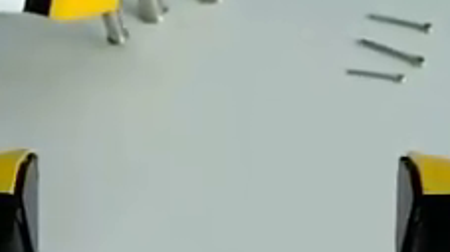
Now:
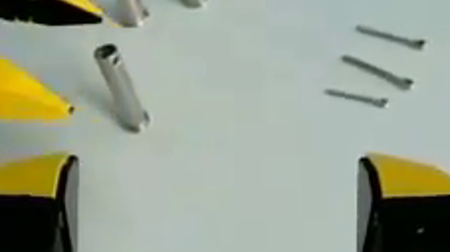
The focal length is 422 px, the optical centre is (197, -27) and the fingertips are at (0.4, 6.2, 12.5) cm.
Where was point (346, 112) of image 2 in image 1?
[363, 88]
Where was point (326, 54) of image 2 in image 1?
[341, 39]
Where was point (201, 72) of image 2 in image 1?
[224, 60]
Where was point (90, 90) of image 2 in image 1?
[113, 79]
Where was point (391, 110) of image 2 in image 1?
[408, 84]
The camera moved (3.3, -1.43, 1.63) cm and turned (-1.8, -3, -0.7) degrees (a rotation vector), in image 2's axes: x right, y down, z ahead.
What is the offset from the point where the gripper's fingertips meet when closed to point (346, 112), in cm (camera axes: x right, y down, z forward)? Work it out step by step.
Same point in image 1: (363, 88)
Lens distortion: too large to triangulate
Depth by eye ~ 22.9 cm
Right of the camera ~ 8.8 cm
Down from the camera ~ 8.2 cm
From the fingertips = (right, down, depth) - fingertips = (8.8, 8.2, 22.9) - (0.4, 6.2, 12.5) = (8.4, 2.0, 10.4) cm
Is that point where the fingertips would close? no
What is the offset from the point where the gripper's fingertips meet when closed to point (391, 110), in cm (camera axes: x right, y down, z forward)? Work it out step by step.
Same point in image 1: (408, 84)
Lens distortion: too large to triangulate
Depth by eye ~ 22.3 cm
Right of the camera ~ 11.5 cm
Down from the camera ~ 8.1 cm
From the fingertips = (right, down, depth) - fingertips = (11.5, 8.1, 22.3) - (0.4, 6.2, 12.5) = (11.1, 1.9, 9.8) cm
Is that point where the fingertips would close? no
